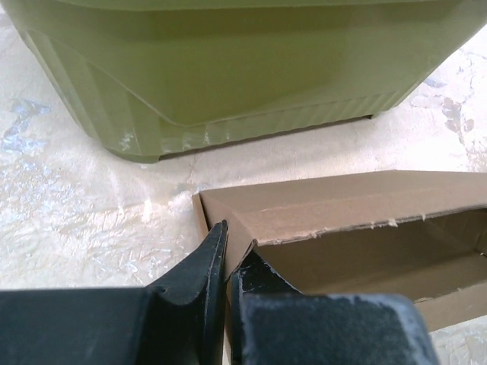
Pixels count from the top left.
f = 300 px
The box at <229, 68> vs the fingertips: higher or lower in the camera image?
In the camera image, the box at <229, 68> appears higher than the fingertips.

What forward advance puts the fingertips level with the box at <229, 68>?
3.2 in from the fingertips.

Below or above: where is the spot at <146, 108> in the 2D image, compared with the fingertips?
In the 2D image, the spot at <146, 108> is above the fingertips.

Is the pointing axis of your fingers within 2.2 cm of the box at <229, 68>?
No

